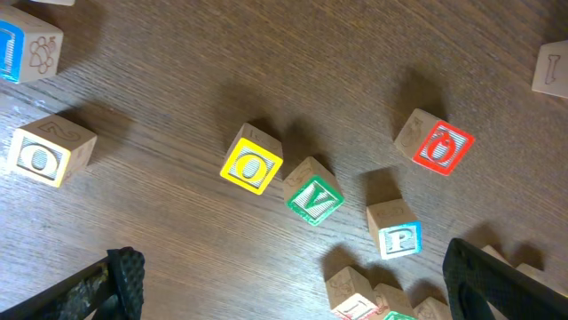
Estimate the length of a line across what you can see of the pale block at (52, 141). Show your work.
True size ≈ 4.1 cm
Edges: (38, 179), (62, 118)
Size in pixels = sqrt((62 - 38)^2 + (179 - 118)^2) = 66 px
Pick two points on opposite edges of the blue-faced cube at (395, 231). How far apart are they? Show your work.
True size ≈ 4.1 cm
Edges: (389, 202), (401, 255)
Size in pixels = sqrt((401 - 389)^2 + (255 - 202)^2) = 54 px
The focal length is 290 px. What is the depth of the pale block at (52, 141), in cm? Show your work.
Depth = focal length * true size / size in pixels = 290 * 4.1 / 66 = 18.0 cm
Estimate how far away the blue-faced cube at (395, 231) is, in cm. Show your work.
Depth = focal length * true size / size in pixels = 290 * 4.1 / 54 = 22.0 cm
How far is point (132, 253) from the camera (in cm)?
8.6
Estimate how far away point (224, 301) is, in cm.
27.1
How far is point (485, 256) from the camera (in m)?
0.074
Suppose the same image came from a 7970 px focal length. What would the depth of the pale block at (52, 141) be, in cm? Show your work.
Depth = focal length * true size / size in pixels = 7970 * 4.1 / 66 = 495.1 cm
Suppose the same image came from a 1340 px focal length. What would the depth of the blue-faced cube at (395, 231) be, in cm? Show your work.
Depth = focal length * true size / size in pixels = 1340 * 4.1 / 54 = 101.7 cm
